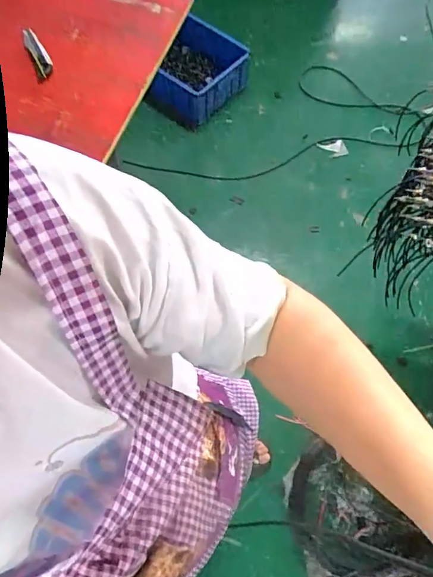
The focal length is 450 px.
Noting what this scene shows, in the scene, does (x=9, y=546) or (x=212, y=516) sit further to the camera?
(x=212, y=516)

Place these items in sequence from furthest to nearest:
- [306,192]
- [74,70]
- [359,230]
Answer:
[306,192], [359,230], [74,70]

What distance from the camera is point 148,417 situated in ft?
0.98

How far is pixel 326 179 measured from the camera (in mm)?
1822

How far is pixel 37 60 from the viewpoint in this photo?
99.6 centimetres

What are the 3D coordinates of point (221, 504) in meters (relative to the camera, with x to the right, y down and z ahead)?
(0.006, 0.250, 0.524)

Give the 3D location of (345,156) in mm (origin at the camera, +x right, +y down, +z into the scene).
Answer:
(528, -538, 1846)

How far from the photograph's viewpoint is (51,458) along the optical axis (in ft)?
0.84

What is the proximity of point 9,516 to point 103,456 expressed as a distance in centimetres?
6.3

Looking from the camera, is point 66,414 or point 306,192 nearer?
point 66,414

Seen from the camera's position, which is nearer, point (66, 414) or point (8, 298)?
point (8, 298)

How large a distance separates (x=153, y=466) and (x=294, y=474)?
3.885ft

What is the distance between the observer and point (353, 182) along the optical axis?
1.81m

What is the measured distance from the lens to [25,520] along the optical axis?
25.5 cm

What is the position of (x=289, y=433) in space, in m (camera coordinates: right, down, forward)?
(0.223, 0.440, 1.374)

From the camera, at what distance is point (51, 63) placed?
3.289 ft

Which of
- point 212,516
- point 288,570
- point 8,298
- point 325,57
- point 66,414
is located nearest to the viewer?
point 8,298

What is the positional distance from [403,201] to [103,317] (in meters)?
0.82

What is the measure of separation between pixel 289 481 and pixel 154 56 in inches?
47.36

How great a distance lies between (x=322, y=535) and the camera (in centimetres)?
128.9

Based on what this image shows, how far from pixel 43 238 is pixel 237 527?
1.32 m

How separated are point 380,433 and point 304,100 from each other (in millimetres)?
1921

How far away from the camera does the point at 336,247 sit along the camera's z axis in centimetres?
169.3
